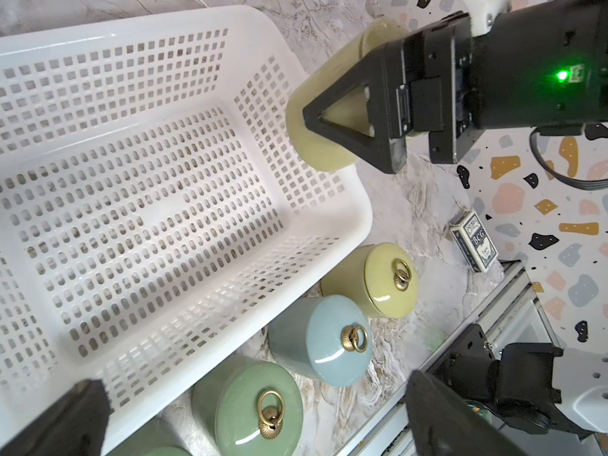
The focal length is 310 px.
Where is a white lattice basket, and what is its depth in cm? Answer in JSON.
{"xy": [96, 214], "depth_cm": 31.2}
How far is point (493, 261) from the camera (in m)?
0.558
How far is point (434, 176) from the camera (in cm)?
57.3
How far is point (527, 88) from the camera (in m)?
0.150
